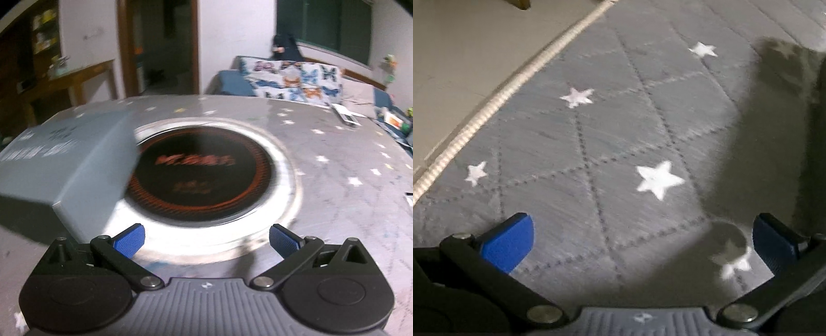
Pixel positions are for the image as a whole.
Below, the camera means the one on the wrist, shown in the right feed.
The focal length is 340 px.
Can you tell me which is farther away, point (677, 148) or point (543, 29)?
point (543, 29)

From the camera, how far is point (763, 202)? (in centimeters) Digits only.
17.0

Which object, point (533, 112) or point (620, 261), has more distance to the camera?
point (533, 112)

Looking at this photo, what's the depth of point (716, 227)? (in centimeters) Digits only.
16.3

